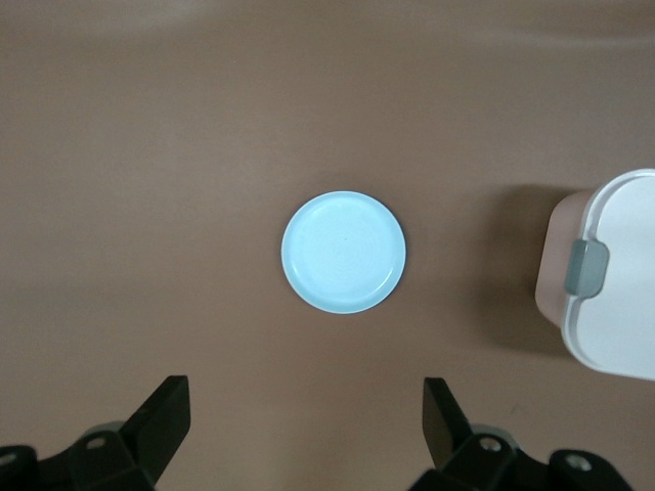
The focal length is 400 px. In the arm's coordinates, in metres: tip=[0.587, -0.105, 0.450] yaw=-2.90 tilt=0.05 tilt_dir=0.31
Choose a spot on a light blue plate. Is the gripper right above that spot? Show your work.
Light blue plate: pixel (344, 240)
Spot straight below the gripper: (339, 263)
Offset right in the image ≈ 0.009 m
Offset up in the image ≈ 0.035 m
Image right, in the arm's axes = (cos(yaw), sin(yaw)) = (cos(-2.90), sin(-2.90)) = (-0.971, -0.239)
Image up, in the arm's axes = (-sin(yaw), cos(yaw)) = (0.239, -0.971)
Move = offset right × image right + offset up × image up = 0.009 × (-0.971, -0.239) + 0.035 × (0.239, -0.971) = (0.000, -0.036) m
New position = tip + move = (0.587, -0.105) + (0.000, -0.036) = (0.587, -0.141) m
Distance to move = √(0.000² + (-0.036)²) = 0.036 m
Lined up (within 0.02 m)? 0.036 ≥ 0.02, so no
